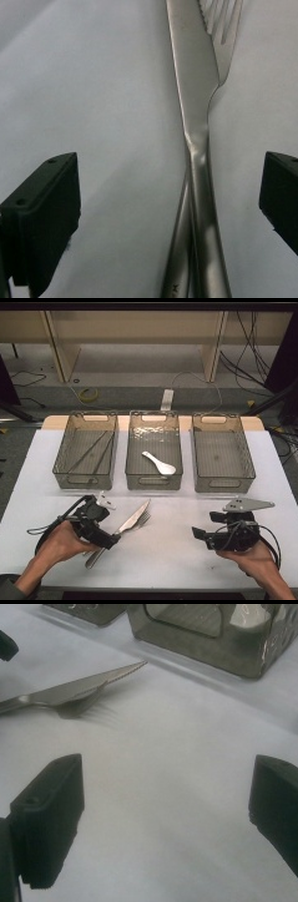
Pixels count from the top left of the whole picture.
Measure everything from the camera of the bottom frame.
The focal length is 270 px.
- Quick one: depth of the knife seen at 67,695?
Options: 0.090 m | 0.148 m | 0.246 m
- 0.246 m
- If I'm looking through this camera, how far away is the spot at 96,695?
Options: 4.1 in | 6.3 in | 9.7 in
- 9.7 in
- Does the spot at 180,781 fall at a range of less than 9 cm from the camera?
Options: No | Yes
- No
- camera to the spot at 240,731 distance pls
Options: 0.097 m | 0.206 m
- 0.206 m
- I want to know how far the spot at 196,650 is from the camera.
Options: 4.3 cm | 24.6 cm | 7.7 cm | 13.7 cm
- 24.6 cm
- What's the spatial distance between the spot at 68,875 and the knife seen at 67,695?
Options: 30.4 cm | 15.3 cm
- 15.3 cm
